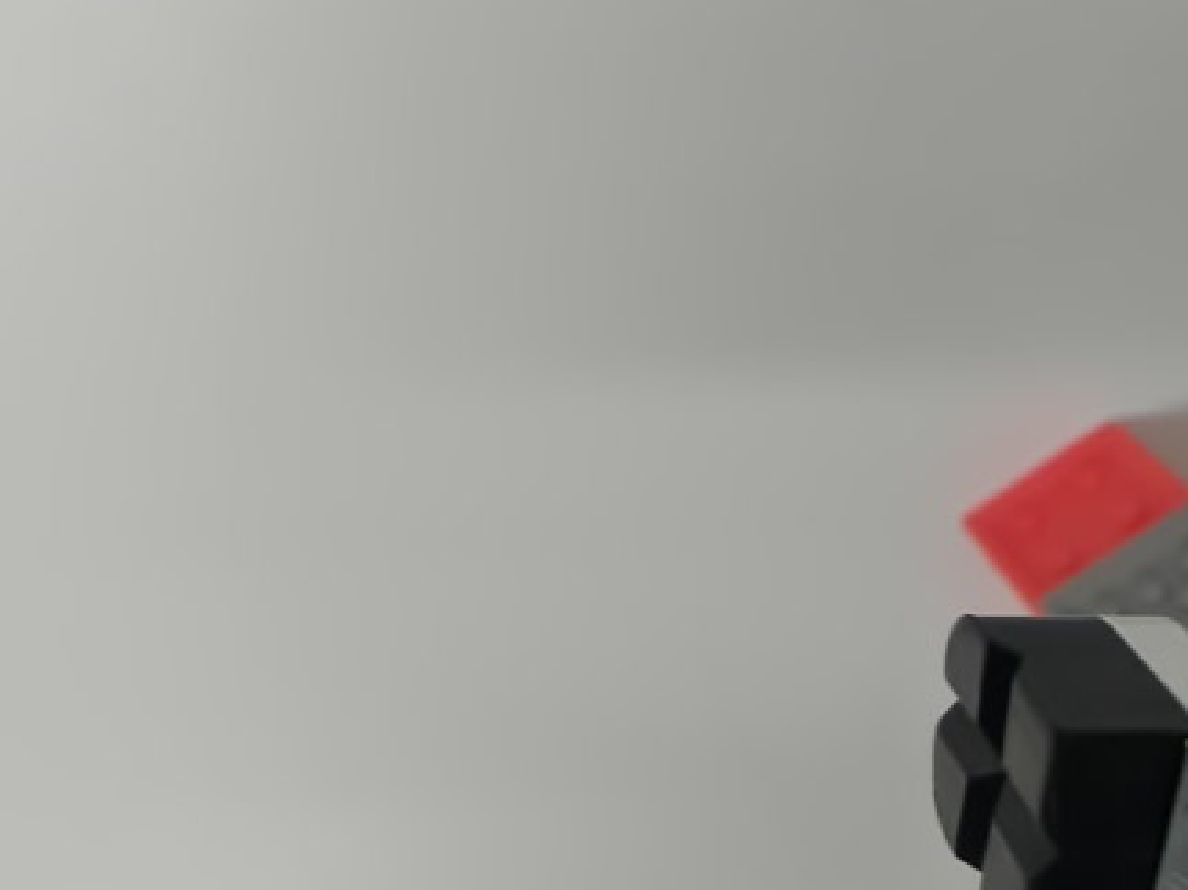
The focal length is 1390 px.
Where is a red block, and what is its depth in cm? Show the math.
Pixel: (1103, 491)
Opposite edges: (997, 566), (1151, 454)
Span in the image = sqrt((1151 - 997)**2 + (566 - 454)**2) = 190 px
Real span ~ 5.4 cm
Distance = focal length * real span / span in the image = 1390 * 5.4 / 190 = 39.5 cm
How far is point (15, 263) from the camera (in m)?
0.409
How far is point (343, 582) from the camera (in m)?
0.443
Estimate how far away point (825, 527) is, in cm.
43.9
